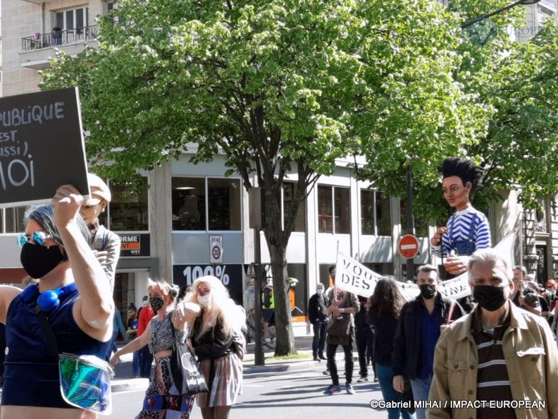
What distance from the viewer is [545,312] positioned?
60.0 feet

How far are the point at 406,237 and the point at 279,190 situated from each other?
324cm

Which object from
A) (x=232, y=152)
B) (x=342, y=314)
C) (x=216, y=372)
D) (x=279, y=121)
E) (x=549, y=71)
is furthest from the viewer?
(x=549, y=71)

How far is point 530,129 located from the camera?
3326 centimetres

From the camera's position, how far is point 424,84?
76.6 feet

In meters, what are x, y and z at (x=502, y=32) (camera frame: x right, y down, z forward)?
(8.02, -6.36, 36.73)

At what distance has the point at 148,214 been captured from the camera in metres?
35.2

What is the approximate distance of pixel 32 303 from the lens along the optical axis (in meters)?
4.16

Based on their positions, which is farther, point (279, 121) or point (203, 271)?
point (203, 271)

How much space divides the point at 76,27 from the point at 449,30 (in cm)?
1700

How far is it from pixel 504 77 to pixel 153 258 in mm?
13345

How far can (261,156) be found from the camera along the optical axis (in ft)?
79.3

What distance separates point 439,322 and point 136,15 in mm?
18207

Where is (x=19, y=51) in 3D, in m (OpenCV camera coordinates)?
(-9.81, -5.95, 38.68)

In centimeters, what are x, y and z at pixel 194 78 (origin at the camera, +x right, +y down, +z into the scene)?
(-186, -289, 2261)

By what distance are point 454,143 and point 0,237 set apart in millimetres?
18626

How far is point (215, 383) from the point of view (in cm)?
905

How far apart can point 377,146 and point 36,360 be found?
65.9ft

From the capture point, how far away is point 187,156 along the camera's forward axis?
116 feet

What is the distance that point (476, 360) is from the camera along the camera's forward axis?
5.00 metres

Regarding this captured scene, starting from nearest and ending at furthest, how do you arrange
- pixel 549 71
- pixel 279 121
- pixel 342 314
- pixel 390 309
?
pixel 390 309 → pixel 342 314 → pixel 279 121 → pixel 549 71

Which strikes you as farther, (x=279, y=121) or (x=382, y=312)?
(x=279, y=121)

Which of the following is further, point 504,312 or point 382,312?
point 382,312
